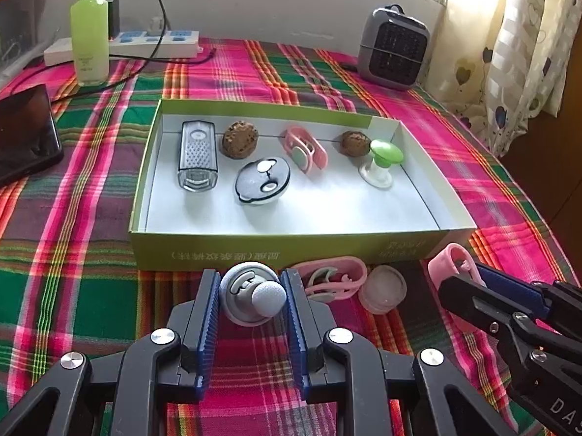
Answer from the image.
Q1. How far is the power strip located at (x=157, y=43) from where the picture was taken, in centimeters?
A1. ~38.5 centimeters

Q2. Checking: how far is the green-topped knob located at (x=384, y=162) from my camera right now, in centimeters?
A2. ~24.0 centimeters

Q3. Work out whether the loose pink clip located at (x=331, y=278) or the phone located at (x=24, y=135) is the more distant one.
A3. The phone

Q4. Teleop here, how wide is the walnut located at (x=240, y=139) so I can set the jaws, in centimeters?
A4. ~2.8 centimeters

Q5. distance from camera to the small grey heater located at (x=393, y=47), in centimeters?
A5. ~40.3 centimeters

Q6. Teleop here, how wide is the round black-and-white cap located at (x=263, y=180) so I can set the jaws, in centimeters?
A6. ~4.1 centimeters

